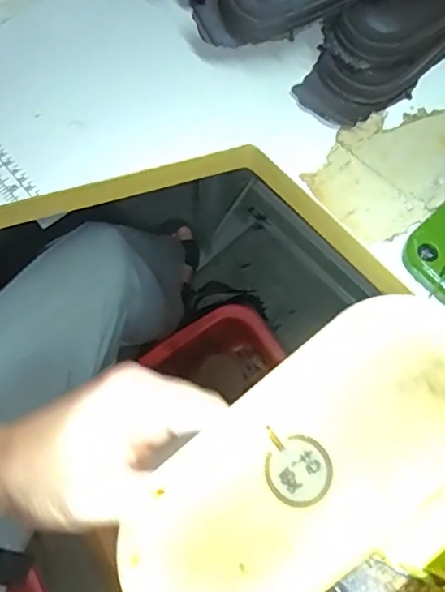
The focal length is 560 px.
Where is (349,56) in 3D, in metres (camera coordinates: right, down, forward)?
(0.103, -0.196, 0.449)

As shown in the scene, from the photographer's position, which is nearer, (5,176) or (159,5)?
(5,176)

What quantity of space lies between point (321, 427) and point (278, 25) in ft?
1.344

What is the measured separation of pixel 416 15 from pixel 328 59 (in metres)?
0.075

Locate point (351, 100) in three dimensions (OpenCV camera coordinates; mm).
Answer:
(106, -162, 461)

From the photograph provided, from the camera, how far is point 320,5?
0.431 metres

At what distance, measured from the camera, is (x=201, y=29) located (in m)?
0.448

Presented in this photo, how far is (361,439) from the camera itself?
10.8 centimetres

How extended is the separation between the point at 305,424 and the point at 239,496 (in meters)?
0.018

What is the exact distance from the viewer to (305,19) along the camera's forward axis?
0.437 meters

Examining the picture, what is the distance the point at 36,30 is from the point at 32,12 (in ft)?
0.079

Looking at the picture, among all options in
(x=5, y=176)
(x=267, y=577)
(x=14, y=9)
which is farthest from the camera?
(x=14, y=9)

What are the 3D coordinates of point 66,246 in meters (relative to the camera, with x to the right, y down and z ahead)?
(-0.167, -0.053, 0.591)

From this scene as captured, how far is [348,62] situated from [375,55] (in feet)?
0.072

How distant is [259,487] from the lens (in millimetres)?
111

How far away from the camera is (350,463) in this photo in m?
0.107

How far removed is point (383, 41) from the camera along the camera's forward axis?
17.62 inches

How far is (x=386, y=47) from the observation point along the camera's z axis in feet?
1.474

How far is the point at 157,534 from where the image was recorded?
0.113m

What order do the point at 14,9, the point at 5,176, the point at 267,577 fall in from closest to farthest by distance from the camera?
1. the point at 267,577
2. the point at 5,176
3. the point at 14,9

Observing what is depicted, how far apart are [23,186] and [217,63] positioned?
0.192 meters

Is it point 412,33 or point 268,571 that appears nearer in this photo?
point 268,571

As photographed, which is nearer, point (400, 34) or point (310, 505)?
point (310, 505)
